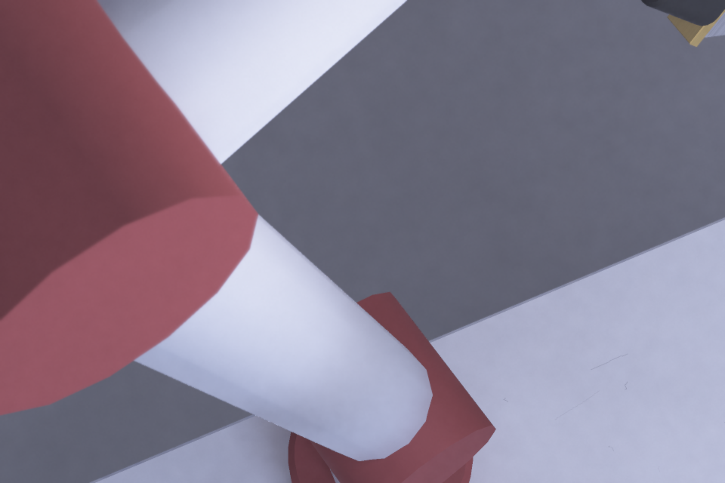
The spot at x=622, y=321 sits 3 ft from the camera.
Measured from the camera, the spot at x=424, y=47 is 7 ft away.
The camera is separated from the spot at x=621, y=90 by 6 ft.
